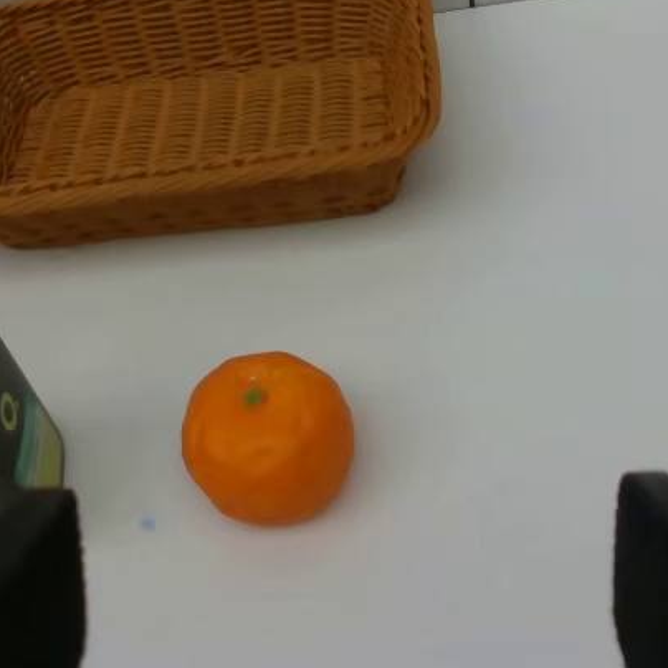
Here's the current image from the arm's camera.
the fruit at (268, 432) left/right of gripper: left
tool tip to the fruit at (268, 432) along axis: 240 mm
